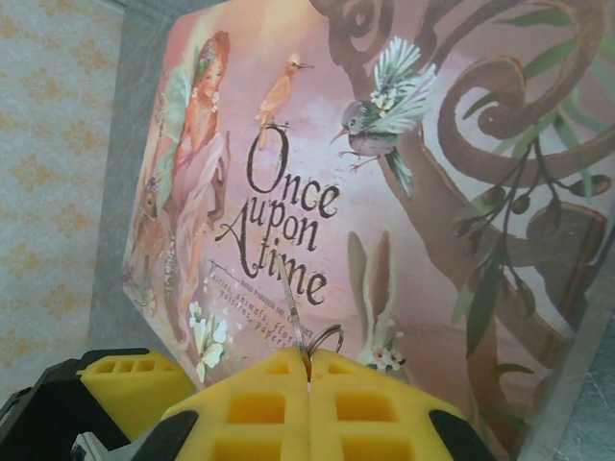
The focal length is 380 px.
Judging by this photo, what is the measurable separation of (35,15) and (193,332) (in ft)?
2.222

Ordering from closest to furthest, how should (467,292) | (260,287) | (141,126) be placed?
1. (467,292)
2. (260,287)
3. (141,126)

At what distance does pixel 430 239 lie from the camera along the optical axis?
0.095 meters

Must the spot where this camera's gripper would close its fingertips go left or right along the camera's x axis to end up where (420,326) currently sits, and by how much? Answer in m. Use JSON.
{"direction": "right", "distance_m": 0.027}

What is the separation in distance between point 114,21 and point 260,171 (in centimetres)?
69.9

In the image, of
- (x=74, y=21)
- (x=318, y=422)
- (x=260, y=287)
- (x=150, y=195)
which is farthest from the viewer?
(x=74, y=21)

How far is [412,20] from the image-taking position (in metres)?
0.103

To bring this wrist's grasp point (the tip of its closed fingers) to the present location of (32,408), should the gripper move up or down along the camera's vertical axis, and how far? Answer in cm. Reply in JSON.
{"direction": "down", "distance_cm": 6.2}

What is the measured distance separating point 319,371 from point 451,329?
0.034 meters

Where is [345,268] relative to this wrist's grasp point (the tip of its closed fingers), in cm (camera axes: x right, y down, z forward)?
(1.0, -2.3, 2.1)

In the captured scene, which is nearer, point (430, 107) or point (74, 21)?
point (430, 107)

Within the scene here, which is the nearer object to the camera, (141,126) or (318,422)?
(318,422)

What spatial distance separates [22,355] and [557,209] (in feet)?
2.547

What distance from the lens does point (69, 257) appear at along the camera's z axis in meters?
0.643

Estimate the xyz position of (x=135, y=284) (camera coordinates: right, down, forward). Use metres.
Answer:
(-0.109, 0.036, 0.231)

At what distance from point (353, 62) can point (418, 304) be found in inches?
3.02

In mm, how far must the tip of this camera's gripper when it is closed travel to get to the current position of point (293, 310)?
37

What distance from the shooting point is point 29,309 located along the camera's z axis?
0.610 meters

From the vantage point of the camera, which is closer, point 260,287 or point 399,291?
point 399,291

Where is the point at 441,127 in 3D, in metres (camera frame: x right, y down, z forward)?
(0.033, -0.025, 0.095)

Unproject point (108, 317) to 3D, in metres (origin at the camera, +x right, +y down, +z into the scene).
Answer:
(-0.299, 0.132, 0.548)

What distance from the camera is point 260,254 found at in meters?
0.146

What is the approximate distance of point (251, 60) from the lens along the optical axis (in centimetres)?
16.1

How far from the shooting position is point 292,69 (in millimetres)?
141

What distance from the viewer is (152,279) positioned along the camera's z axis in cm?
21.5

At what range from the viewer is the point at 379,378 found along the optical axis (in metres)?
0.075

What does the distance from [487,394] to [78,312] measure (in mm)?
741
